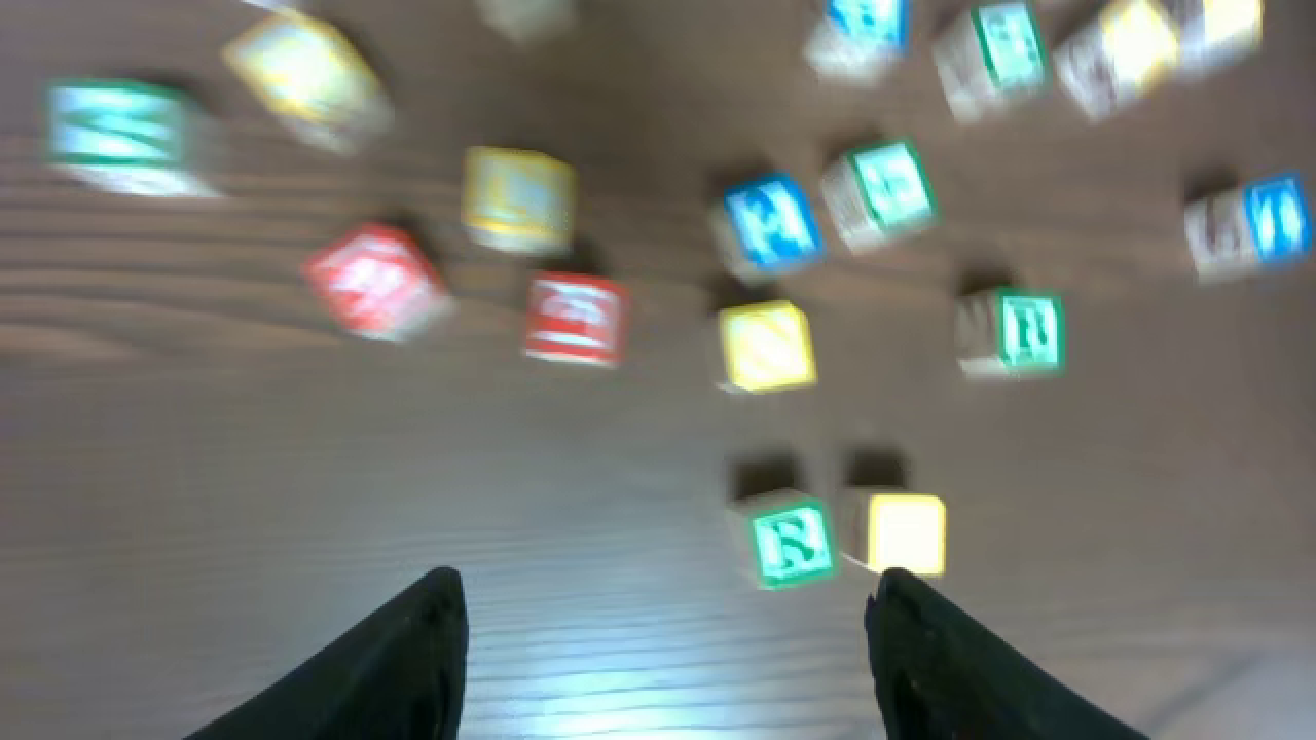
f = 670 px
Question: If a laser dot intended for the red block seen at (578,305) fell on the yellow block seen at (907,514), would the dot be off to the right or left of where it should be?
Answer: Right

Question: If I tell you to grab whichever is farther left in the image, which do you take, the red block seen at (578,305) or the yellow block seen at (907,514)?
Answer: The red block

